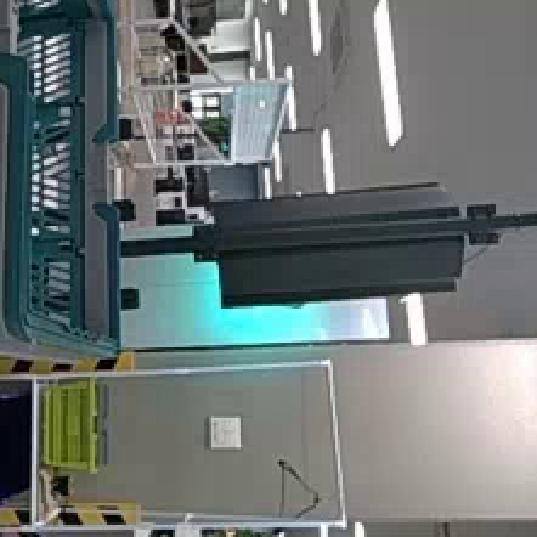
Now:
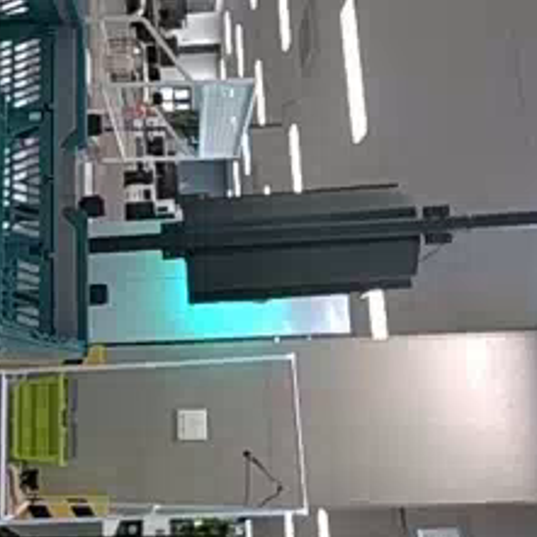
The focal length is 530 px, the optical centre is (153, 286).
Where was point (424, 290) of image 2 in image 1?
[466, 294]
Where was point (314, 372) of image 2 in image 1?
[351, 380]
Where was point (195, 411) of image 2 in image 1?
[228, 419]
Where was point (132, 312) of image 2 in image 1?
[162, 317]
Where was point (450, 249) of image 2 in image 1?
[496, 250]
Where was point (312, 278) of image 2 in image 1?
[349, 281]
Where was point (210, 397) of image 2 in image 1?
[244, 404]
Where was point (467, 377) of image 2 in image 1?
[515, 385]
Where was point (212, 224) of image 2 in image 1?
[246, 226]
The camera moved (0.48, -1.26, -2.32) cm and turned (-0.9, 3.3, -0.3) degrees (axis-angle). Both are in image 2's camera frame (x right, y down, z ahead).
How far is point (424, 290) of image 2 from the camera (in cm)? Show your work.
Match in image 1: (466, 294)
Lens distortion: small
Without the rotation = (466, 294) rotated by (0.9, -3.3, 0.3) degrees = (426, 287)
Disparity in y = 287 − 290 = -3 px, too small to triangulate
Depth ≈ 333.3 cm
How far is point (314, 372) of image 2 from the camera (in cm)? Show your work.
Match in image 1: (351, 380)
Lens distortion: small
Without the rotation = (351, 380) rotated by (0.9, -3.3, 0.3) degrees = (316, 371)
Disparity in x = 316 − 314 = 2 px, too small to triangulate
Depth ≈ 225.1 cm
